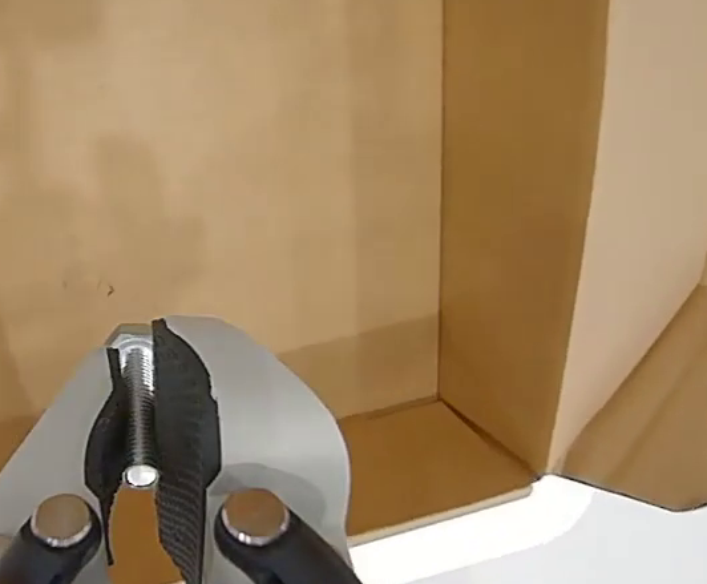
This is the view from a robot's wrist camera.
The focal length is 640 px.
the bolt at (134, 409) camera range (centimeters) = 11.6
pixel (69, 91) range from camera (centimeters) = 20.2
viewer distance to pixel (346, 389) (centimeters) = 28.3
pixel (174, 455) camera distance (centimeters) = 11.0
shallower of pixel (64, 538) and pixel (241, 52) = pixel (64, 538)
